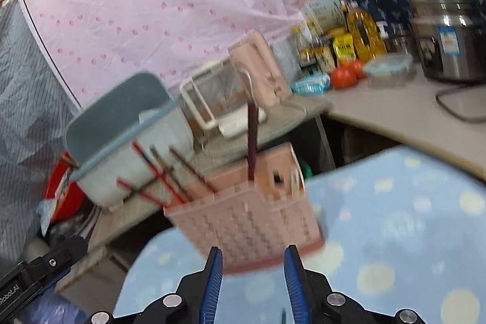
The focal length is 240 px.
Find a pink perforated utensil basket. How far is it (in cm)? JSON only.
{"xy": [252, 220], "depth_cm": 30.4}
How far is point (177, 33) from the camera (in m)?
0.71
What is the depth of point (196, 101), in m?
0.68
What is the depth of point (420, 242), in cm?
26.2
